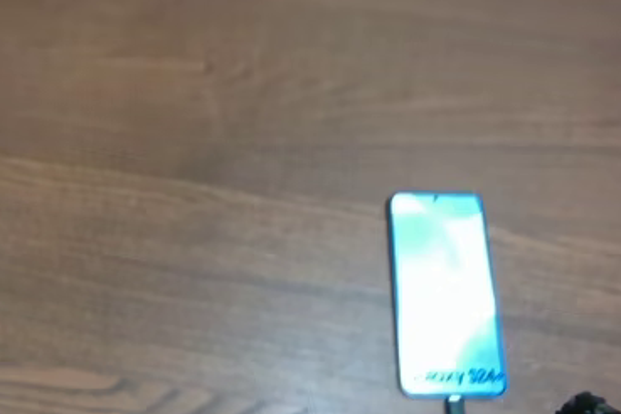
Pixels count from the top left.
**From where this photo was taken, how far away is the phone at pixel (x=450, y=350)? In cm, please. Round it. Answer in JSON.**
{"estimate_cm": 40}

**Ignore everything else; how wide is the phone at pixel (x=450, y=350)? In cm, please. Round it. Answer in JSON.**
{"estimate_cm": 8}

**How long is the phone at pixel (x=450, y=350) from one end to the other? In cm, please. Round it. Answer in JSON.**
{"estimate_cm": 16}

